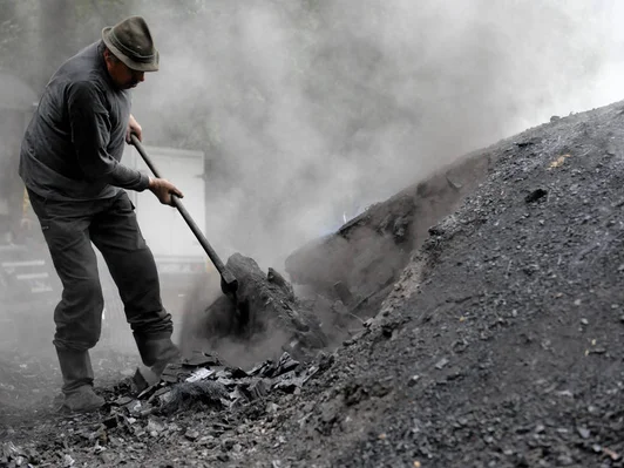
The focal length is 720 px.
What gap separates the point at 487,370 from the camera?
8.47ft

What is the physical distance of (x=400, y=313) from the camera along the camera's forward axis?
10.3 feet

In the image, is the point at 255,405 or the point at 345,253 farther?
the point at 345,253

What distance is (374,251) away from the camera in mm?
5173

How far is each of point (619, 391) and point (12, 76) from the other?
11.5 meters

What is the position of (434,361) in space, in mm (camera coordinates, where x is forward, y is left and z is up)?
(2723, -461, -481)

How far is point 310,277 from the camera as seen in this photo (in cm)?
567

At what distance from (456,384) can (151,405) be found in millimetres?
1776

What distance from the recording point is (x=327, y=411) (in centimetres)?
283

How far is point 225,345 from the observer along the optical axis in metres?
4.98

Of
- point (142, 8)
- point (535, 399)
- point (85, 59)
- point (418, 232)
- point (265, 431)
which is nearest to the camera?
point (535, 399)

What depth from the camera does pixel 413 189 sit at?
203 inches

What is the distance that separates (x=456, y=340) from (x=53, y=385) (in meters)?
3.95

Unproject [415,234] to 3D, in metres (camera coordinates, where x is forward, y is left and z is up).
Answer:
(4.90, -0.70, 0.00)

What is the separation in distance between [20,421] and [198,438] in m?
1.46

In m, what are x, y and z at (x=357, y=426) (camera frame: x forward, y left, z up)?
(2.63, -0.16, -0.70)

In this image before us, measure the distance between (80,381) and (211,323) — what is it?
1.15 meters

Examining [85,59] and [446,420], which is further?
[85,59]

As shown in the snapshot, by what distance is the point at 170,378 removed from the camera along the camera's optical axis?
3895 millimetres

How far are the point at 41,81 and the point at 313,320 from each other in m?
8.83

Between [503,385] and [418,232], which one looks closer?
[503,385]

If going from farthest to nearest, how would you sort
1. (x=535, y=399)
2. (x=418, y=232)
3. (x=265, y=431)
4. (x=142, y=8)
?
(x=142, y=8) → (x=418, y=232) → (x=265, y=431) → (x=535, y=399)

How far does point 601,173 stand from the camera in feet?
11.4
